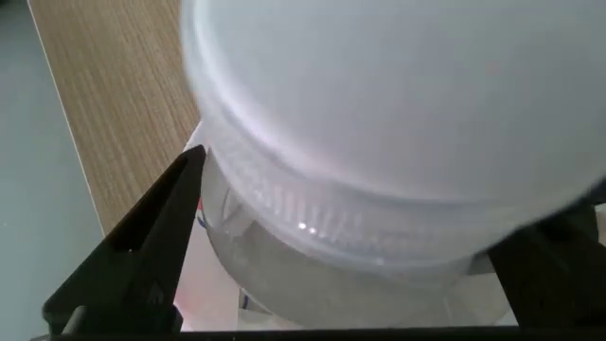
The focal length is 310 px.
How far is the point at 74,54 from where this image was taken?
0.235 meters

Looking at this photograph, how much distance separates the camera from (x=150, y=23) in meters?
0.249

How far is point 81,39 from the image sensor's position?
0.240 meters

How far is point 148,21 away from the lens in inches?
9.85

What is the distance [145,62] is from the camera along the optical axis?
23.4 centimetres

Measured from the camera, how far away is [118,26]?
0.247m

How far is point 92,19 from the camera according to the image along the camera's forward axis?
0.249 metres
